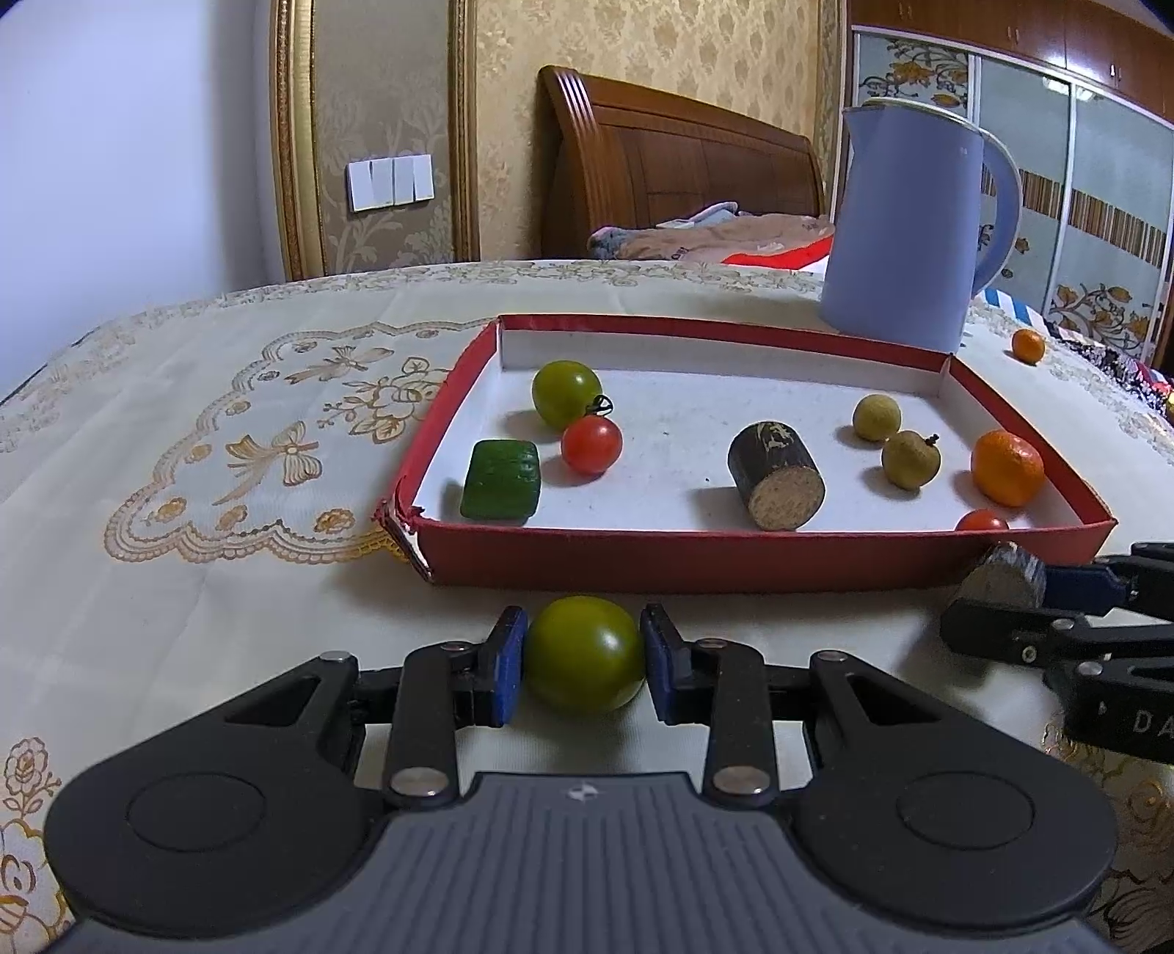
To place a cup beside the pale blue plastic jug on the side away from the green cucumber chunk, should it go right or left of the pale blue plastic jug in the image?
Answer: right
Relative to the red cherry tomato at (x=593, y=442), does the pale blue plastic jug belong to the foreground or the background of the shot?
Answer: the background
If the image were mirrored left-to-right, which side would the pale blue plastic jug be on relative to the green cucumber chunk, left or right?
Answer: left
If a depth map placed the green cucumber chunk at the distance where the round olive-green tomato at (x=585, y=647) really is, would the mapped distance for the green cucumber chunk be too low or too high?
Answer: too low
